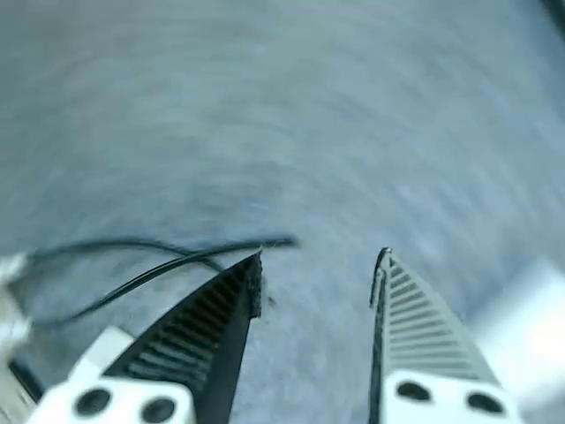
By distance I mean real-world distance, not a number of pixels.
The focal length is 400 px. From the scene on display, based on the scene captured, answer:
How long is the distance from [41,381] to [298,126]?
0.212 metres

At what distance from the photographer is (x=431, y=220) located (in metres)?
0.173

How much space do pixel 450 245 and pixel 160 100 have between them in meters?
0.140

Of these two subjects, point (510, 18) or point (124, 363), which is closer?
point (124, 363)

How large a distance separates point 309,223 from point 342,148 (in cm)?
3.7

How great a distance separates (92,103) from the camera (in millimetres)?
172

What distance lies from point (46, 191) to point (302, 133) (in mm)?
125

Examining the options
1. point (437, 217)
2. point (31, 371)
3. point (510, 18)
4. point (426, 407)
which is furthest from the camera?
point (31, 371)

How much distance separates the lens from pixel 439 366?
0.267 ft

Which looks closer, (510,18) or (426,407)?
(426,407)

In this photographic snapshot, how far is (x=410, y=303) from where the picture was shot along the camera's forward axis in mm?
101

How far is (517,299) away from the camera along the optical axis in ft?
0.591

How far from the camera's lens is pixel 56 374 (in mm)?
231

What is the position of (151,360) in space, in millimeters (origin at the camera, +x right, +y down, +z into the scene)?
(-28, 31, 85)

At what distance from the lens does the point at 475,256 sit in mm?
176

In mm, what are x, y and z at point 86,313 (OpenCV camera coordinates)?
(-104, 53, 213)

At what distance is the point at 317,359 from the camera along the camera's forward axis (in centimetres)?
20.4

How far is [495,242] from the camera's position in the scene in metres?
0.173

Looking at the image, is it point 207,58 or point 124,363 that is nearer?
point 124,363

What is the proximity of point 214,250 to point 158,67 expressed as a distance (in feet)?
0.275

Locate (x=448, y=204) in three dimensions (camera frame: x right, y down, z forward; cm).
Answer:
(7.0, -0.4, 17.0)

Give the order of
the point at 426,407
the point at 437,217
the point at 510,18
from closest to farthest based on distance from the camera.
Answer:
1. the point at 426,407
2. the point at 510,18
3. the point at 437,217

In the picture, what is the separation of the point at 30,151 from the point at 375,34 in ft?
0.521
